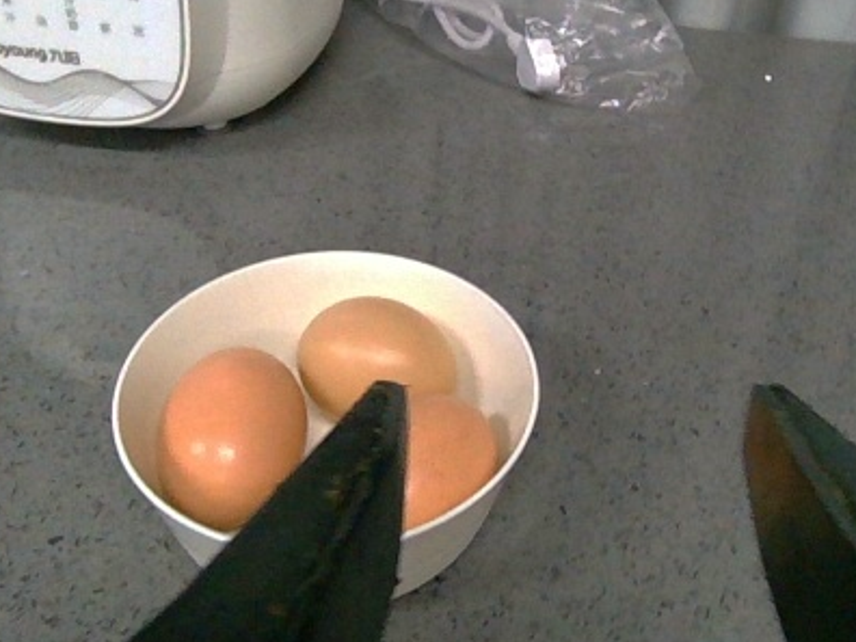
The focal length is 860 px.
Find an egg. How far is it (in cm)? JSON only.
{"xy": [364, 342], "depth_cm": 26.3}
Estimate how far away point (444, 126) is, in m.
0.48
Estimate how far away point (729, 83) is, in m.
0.57
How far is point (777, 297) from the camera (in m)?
0.37
